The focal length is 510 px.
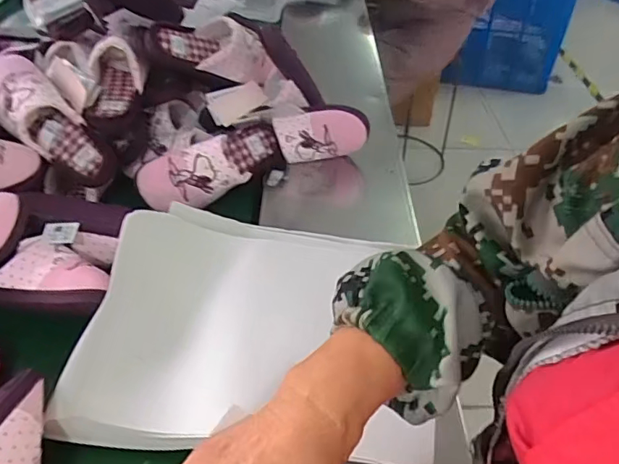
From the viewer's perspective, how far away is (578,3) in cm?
233.1

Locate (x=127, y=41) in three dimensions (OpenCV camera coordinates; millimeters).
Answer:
(-284, -297, 799)

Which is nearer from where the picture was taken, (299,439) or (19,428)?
(299,439)

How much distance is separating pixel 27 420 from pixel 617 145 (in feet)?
1.73

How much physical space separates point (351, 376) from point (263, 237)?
434 millimetres

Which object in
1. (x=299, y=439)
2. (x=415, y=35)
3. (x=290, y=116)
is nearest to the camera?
(x=299, y=439)

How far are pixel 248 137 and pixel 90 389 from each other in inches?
18.05

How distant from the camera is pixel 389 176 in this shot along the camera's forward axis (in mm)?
881

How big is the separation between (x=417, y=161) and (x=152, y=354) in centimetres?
173.8

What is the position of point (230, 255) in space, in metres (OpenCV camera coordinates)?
(-0.104, 0.030, 0.676)

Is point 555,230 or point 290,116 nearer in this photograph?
point 555,230

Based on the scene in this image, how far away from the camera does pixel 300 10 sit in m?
1.43

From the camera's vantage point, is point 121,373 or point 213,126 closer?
point 121,373

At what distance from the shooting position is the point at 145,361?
1.902 feet

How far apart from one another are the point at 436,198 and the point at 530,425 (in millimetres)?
1975

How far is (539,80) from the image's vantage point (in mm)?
2542

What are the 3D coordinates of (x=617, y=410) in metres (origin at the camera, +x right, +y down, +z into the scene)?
(0.110, 0.064, 0.182)

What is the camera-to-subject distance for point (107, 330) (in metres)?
0.58

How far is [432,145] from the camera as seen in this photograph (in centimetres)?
217.5

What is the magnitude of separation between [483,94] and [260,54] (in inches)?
67.11

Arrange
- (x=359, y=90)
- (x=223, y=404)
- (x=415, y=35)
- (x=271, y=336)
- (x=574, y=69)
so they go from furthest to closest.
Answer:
(x=574, y=69)
(x=359, y=90)
(x=415, y=35)
(x=271, y=336)
(x=223, y=404)

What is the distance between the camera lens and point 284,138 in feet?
2.77

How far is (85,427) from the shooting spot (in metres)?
0.54
